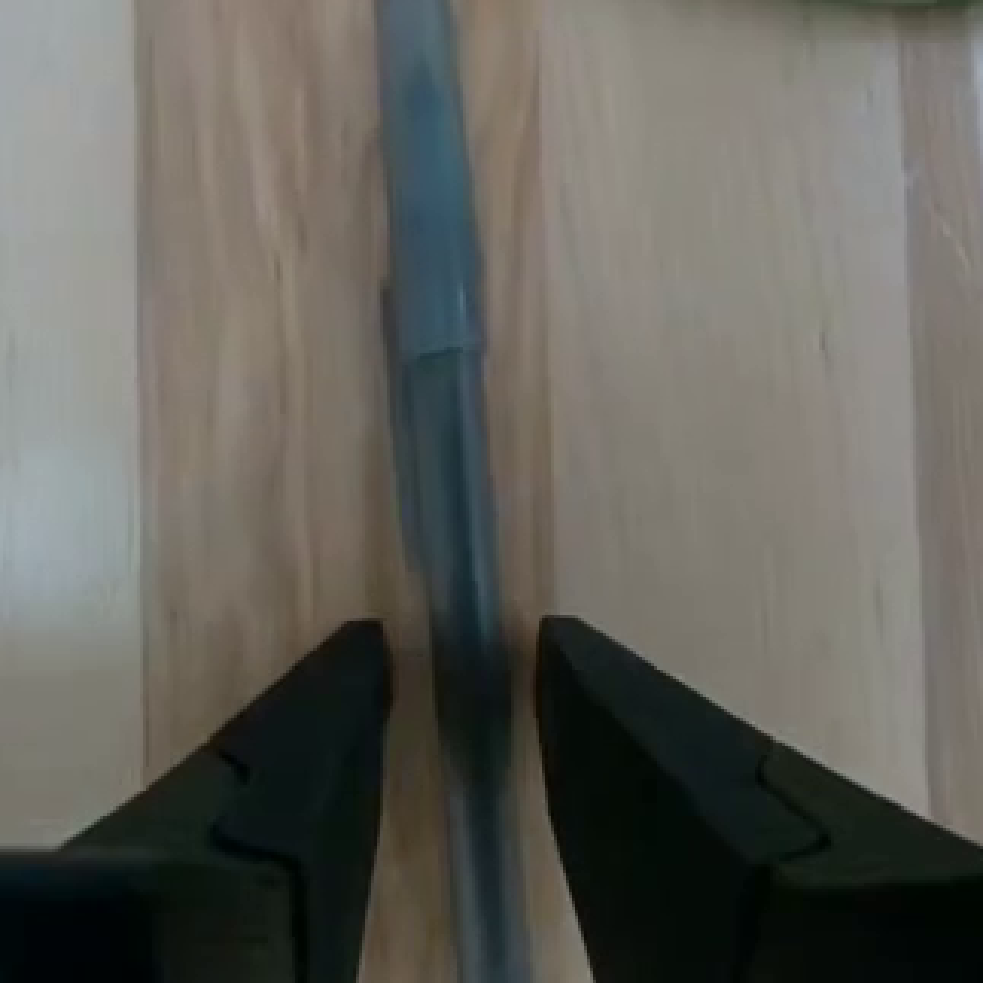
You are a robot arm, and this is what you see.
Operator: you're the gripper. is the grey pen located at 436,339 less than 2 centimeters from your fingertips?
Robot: Nope.
